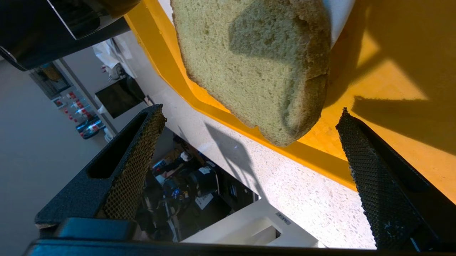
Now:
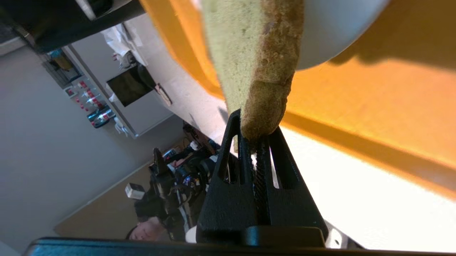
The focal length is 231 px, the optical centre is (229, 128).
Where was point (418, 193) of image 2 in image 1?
hidden
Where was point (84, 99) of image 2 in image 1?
[73, 110]
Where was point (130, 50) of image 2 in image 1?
[119, 62]
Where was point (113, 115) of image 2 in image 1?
[103, 125]
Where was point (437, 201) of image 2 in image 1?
hidden
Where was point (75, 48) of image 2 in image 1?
[64, 60]
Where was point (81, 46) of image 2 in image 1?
[70, 58]
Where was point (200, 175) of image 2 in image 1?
[189, 187]
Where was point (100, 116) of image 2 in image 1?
[89, 127]
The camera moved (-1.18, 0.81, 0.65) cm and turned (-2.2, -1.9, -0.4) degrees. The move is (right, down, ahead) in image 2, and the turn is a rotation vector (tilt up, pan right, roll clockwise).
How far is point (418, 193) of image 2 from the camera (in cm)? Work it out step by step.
Match in image 1: hidden, so can't triangulate
Estimated depth: about 14.9 cm
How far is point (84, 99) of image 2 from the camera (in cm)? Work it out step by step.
Match in image 1: (73, 110)
Lens distortion: small
Without the rotation = (73, 110) rotated by (2.2, 1.9, 0.4) degrees = (84, 100)
Shift in y = 100 - 99 = 1 px, too small to triangulate
Estimated depth: about 168.8 cm
